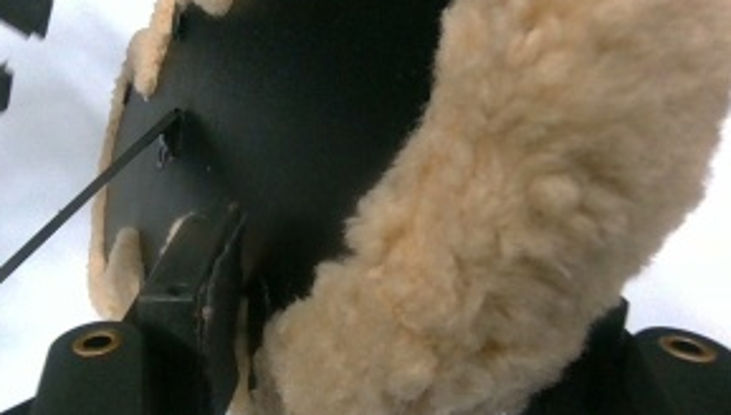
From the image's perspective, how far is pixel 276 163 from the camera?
0.317 ft

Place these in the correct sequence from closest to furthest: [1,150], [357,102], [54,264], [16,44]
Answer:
[357,102] → [54,264] → [1,150] → [16,44]

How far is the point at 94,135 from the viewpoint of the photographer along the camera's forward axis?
328 mm

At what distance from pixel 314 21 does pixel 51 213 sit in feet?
0.890

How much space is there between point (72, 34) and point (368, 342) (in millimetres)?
395

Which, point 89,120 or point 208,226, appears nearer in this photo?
point 208,226

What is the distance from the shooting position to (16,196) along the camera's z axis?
0.303 metres

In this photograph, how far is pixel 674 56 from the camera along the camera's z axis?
0.179 ft

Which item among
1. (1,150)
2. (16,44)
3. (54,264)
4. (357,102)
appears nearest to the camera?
(357,102)

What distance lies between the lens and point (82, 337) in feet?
0.221

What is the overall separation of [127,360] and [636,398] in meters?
0.062

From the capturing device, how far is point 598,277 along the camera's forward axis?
0.207 ft

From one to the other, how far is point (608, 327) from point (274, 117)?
0.208 ft

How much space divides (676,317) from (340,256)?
256 millimetres

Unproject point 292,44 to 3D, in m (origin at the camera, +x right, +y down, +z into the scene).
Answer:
(-0.013, -0.029, 0.097)

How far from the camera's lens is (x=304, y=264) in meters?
0.085

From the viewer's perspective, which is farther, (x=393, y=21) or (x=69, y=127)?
(x=69, y=127)

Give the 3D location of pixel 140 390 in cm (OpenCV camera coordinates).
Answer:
(-2.5, 2.1, 5.8)

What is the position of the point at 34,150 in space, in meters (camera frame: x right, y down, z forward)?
(-0.206, -0.036, 0.320)

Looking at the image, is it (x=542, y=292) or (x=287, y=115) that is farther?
(x=287, y=115)

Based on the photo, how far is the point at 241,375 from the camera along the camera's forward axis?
8.9cm

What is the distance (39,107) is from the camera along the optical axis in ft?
1.110
